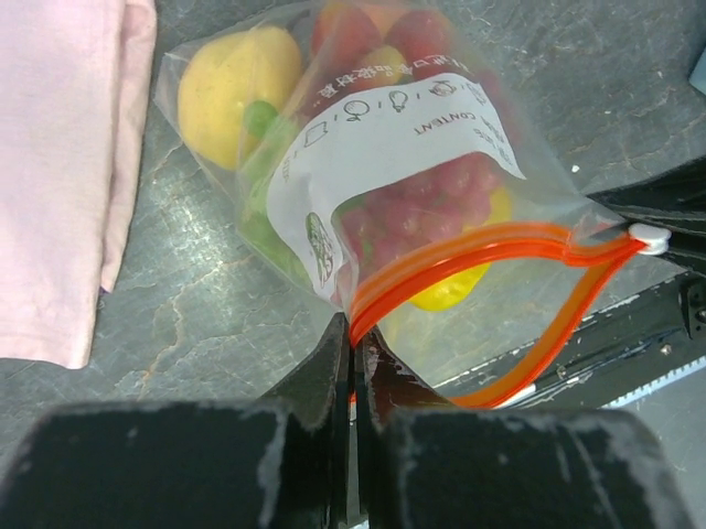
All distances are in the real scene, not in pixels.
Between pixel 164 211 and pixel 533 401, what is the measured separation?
15.24 inches

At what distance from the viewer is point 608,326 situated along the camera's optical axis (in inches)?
17.26

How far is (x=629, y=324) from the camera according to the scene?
0.444 m

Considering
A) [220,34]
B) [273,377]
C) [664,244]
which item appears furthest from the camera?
[273,377]

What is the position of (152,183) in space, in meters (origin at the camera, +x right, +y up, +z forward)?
(-0.148, 0.057, 0.305)

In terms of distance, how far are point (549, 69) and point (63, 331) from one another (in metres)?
0.429

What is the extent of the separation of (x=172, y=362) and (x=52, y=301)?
95 millimetres

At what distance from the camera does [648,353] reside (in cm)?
45.8

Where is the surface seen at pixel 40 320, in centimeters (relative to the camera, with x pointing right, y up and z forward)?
(-22.8, -4.0, 30.4)

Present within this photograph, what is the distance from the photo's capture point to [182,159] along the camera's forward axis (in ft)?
1.003

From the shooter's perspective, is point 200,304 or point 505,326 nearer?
point 200,304

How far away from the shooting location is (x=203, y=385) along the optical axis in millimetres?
354

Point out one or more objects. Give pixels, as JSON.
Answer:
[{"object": "zipper", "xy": [485, 244]}]

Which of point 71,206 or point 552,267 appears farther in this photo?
point 552,267

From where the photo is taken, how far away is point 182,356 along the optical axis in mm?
343

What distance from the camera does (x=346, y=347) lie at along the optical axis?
0.364ft

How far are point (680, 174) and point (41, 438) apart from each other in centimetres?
26.4

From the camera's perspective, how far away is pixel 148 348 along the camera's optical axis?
0.335 metres
